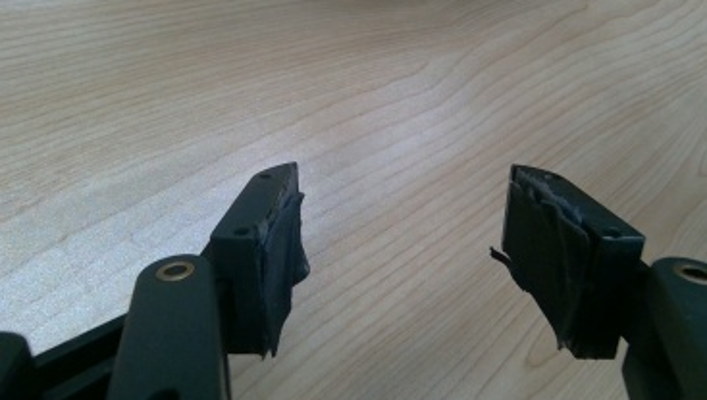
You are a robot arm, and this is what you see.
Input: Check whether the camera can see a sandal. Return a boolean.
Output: false
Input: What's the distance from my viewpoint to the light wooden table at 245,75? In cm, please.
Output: 16.1 cm
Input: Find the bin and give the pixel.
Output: no bin in view
